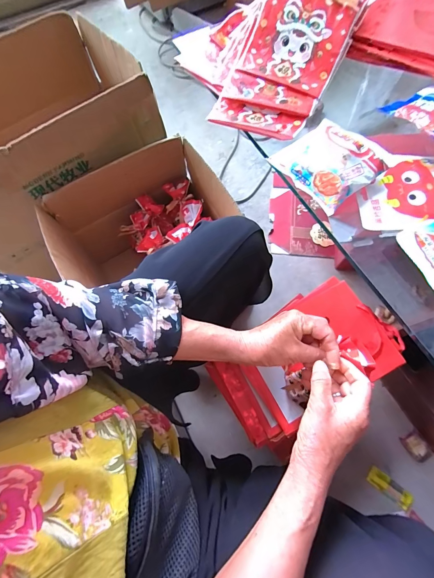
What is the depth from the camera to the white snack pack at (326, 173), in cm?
36.4
